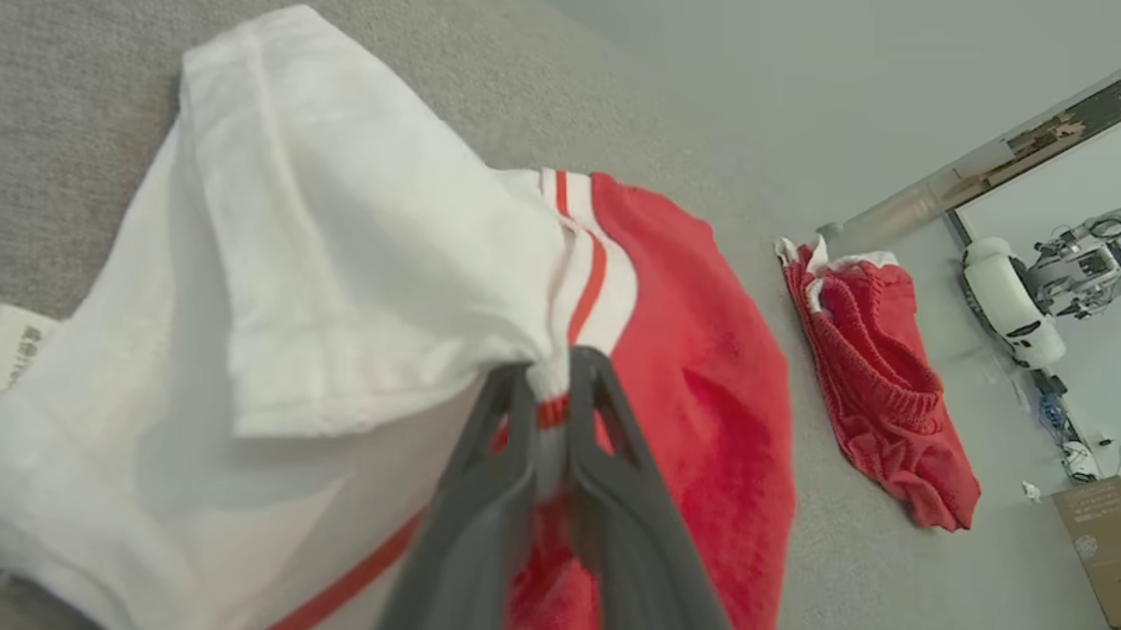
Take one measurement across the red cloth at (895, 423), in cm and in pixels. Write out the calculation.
Physical size ~ 16.3 cm
Edges: (844, 269), (929, 525)
Size in the image = sqrt((929 - 844)**2 + (525 - 269)**2) = 270 px
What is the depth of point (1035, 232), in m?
3.448
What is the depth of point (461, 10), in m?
0.290
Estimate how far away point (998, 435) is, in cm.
239.7
